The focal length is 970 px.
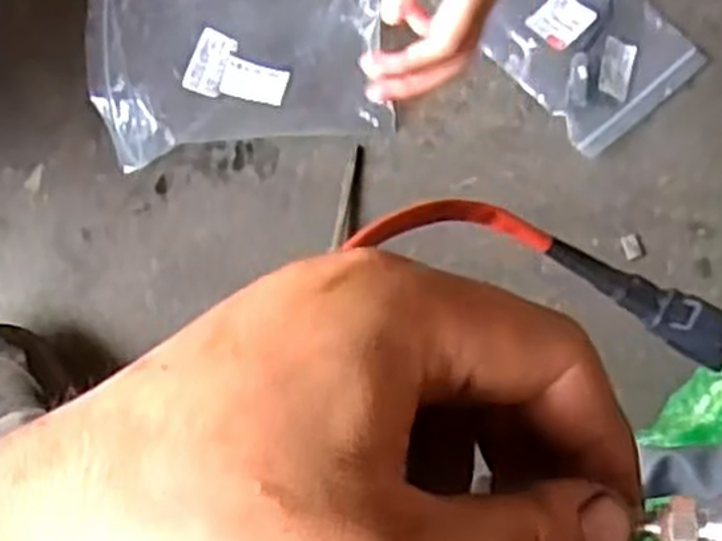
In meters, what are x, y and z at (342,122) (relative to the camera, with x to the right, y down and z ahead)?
(-0.016, -0.116, 0.758)

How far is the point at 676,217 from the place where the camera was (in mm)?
769

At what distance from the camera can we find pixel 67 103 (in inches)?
29.84

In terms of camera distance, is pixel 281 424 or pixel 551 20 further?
pixel 551 20

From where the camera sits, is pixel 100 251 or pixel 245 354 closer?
pixel 245 354

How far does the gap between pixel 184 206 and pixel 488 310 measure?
1.873 ft

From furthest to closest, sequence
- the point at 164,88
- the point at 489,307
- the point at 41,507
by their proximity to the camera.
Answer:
the point at 164,88 → the point at 489,307 → the point at 41,507

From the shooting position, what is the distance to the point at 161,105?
2.341 ft

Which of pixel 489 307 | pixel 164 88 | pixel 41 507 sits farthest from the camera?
pixel 164 88

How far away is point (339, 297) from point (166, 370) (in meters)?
0.036

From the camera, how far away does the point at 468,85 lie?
78.0cm

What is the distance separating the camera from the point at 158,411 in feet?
0.580

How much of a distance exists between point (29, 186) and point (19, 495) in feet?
2.016

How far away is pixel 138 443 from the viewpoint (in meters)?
0.174

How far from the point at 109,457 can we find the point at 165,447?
0.40 inches

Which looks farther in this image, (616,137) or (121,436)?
(616,137)

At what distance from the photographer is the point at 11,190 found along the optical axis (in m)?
0.740

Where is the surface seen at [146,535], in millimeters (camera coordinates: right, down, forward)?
(-37, 45, 165)

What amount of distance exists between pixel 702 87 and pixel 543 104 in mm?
138

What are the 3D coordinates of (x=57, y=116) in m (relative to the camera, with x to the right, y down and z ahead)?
(-0.243, -0.123, 0.757)

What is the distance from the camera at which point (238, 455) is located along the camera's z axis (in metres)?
0.171

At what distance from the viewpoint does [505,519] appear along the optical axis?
0.190m

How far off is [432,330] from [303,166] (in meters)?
0.573
